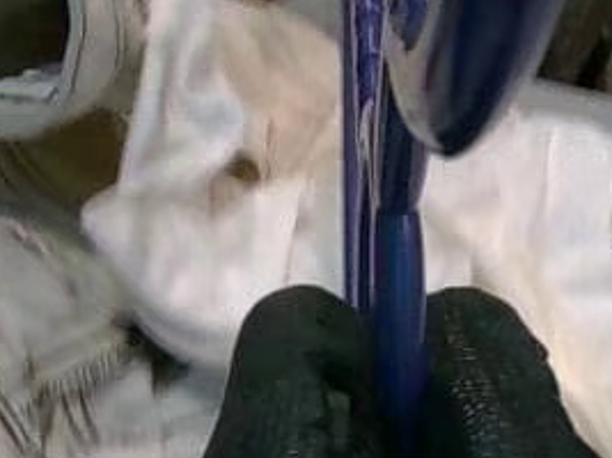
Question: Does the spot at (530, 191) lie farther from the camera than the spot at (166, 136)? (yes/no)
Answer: yes

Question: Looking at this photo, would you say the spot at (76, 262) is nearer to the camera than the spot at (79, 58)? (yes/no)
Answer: no

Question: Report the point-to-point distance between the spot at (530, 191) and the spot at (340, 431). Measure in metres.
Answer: 0.340 m

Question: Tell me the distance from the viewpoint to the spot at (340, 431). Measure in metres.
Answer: 0.067 m

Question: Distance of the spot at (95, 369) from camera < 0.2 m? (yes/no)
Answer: no

